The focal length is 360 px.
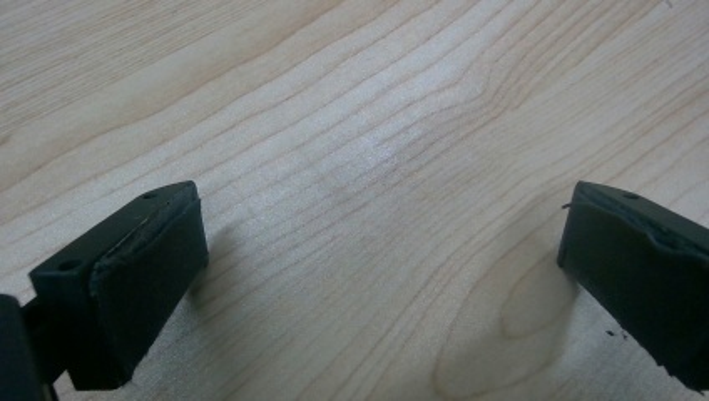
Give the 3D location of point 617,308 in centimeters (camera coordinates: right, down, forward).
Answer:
(5.2, 2.1, 7.1)

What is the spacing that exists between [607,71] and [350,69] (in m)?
0.09

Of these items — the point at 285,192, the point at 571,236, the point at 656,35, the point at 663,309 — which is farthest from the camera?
the point at 656,35

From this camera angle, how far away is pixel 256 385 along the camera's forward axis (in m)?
0.09

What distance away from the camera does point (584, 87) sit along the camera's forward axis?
0.391 feet

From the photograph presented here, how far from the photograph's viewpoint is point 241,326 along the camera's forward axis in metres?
0.09

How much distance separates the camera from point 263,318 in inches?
3.65

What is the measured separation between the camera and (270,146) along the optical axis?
0.361ft

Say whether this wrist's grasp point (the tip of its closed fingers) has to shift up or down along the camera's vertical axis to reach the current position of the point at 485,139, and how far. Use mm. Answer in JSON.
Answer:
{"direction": "up", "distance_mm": 21}

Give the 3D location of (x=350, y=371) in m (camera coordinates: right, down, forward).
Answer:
(-0.001, 0.042, 0.089)

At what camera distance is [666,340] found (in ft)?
0.20

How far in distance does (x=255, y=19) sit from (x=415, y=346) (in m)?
0.12

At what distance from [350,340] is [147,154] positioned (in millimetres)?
80

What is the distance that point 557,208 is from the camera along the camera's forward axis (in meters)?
0.10

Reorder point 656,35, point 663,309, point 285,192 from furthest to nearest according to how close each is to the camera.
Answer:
1. point 656,35
2. point 285,192
3. point 663,309

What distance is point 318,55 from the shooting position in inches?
4.84

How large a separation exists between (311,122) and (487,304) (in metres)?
0.07

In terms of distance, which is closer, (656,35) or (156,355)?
(156,355)

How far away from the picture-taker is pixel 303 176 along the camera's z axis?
0.11 m

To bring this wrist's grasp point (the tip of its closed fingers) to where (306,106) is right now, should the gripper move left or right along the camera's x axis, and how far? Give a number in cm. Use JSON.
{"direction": "left", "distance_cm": 2.5}

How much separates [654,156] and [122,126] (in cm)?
16.5

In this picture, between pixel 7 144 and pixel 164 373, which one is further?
pixel 7 144

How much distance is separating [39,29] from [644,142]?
205 millimetres

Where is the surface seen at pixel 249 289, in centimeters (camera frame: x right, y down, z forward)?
(-2.8, 2.3, 9.5)

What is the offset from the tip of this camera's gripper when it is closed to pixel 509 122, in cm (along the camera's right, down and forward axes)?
(3.9, -2.7, 0.3)

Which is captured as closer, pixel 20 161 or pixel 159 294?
pixel 159 294

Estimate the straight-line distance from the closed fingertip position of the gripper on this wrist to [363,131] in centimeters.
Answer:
2.5
